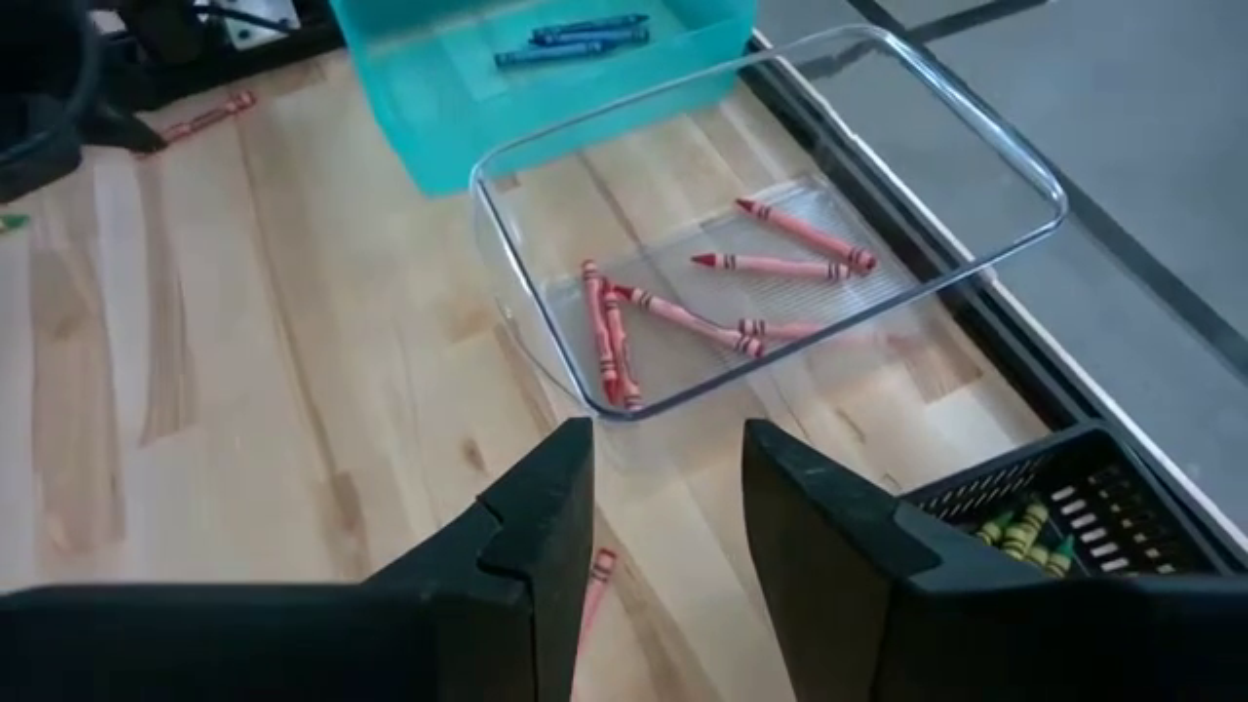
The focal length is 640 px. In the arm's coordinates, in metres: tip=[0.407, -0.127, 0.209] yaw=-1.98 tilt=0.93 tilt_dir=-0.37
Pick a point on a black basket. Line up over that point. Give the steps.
Black basket: at (1077, 470)
Going straight down, the gripper lands at: (669, 637)
Gap right in the image ≈ 0.188 m
Gap up in the image ≈ 0.064 m
Image right, in the arm's axes = (cos(yaw), sin(yaw)) = (cos(-1.98), sin(-1.98)) = (-0.398, -0.917)
Image up, in the arm's axes = (-sin(yaw), cos(yaw)) = (0.917, -0.398)
Move = gap right × image right + gap up × image up = 0.188 × (-0.398, -0.917) + 0.064 × (0.917, -0.398) = (-0.016, -0.198) m
Target = tip + move = (0.407, -0.127) + (-0.016, -0.198) = (0.391, -0.325) m
Length of the move = √((-0.016)² + (-0.198)²) = 0.199 m
Lined up before moving (within 0.02 m)? 0.199 ≥ 0.02, so no
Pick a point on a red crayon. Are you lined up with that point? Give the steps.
Red crayon: at (855, 254)
Going straight down, the gripper lands at: (669, 637)
Gap right in the image ≈ 0.119 m
Gap up in the image ≈ 0.206 m
Image right, in the arm's axes = (cos(yaw), sin(yaw)) = (cos(-1.98), sin(-1.98)) = (-0.398, -0.917)
Image up, in the arm's axes = (-sin(yaw), cos(yaw)) = (0.917, -0.398)
Move = gap right × image right + gap up × image up = 0.119 × (-0.398, -0.917) + 0.206 × (0.917, -0.398) = (0.142, -0.191) m
Target = tip + move = (0.407, -0.127) + (0.142, -0.191) = (0.549, -0.318) m
Length of the move = √(0.142² + (-0.191)²) = 0.238 m
Lined up (within 0.02 m)? 0.238 ≥ 0.02, so no
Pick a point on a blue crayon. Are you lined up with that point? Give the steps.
Blue crayon: at (535, 55)
Going straight down, the gripper lands at: (669, 637)
Gap right in the image ≈ -0.084 m
Gap up in the image ≈ 0.401 m
Image right, in the arm's axes = (cos(yaw), sin(yaw)) = (cos(-1.98), sin(-1.98)) = (-0.398, -0.917)
Image up, in the arm's axes = (-sin(yaw), cos(yaw)) = (0.917, -0.398)
Move = gap right × image right + gap up × image up = -0.084 × (-0.398, -0.917) + 0.401 × (0.917, -0.398) = (0.401, -0.083) m
Target = tip + move = (0.407, -0.127) + (0.401, -0.083) = (0.808, -0.210) m
Length of the move = √(0.401² + (-0.083)²) = 0.409 m
Lined up (within 0.02 m)? 0.409 ≥ 0.02, so no
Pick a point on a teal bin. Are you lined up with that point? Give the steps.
Teal bin: at (465, 88)
Going straight down, the gripper lands at: (669, 637)
Gap right in the image ≈ -0.135 m
Gap up in the image ≈ 0.372 m
Image right, in the arm's axes = (cos(yaw), sin(yaw)) = (cos(-1.98), sin(-1.98)) = (-0.398, -0.917)
Image up, in the arm's axes = (-sin(yaw), cos(yaw)) = (0.917, -0.398)
Move = gap right × image right + gap up × image up = -0.135 × (-0.398, -0.917) + 0.372 × (0.917, -0.398) = (0.395, -0.024) m
Target = tip + move = (0.407, -0.127) + (0.395, -0.024) = (0.802, -0.151) m
Length of the move = √(0.395² + (-0.024)²) = 0.396 m
Lined up (within 0.02 m)? 0.396 ≥ 0.02, so no
